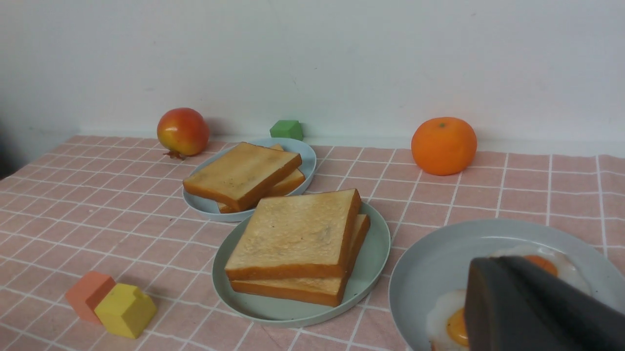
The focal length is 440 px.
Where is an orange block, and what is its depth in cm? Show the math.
Location: (85, 294)
Edge pixels: (79, 317), (96, 272)
Size in pixels = √((96 − 79)² + (317 − 272)²) = 48 px
Physical size ≈ 4.8 cm
Depth = focal length × physical size / size in pixels = 440 × 4.8 / 48 = 44.0 cm
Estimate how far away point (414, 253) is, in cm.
41.5
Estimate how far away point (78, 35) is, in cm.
74.1
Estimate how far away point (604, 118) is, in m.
0.504
